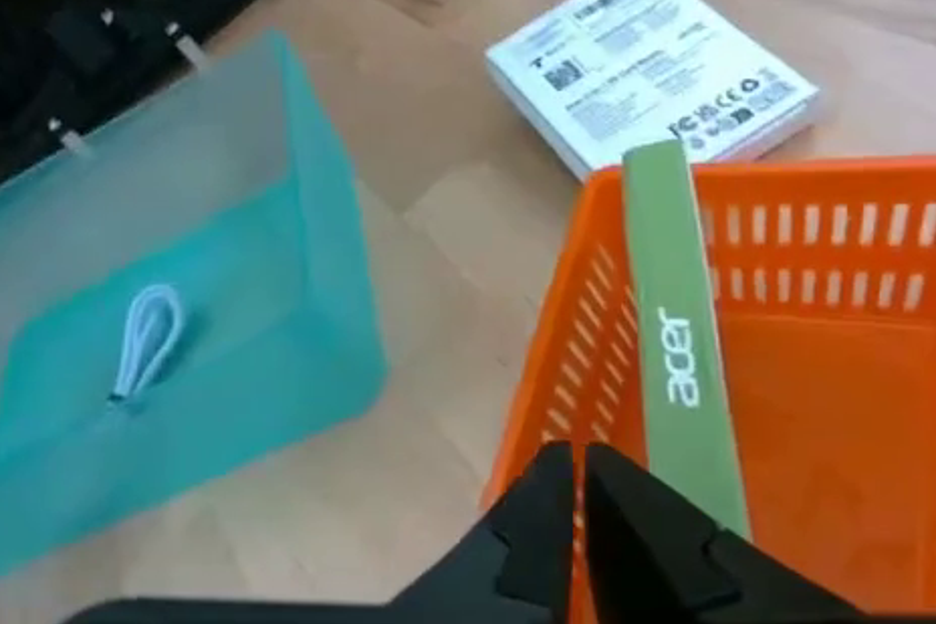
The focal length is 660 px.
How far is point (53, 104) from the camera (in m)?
0.465
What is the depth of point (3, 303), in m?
0.370
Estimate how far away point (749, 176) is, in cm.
18.0
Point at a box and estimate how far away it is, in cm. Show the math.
Position in the image: (628, 71)
Endpoints: (509, 95), (786, 63)
Size in pixels = sqrt((786 - 509)^2 + (95 - 63)^2) = 279 px
Real size ≈ 11.0 cm
Distance = focal length * real size / size in pixels = 660 * 11.0 / 279 = 26.0 cm
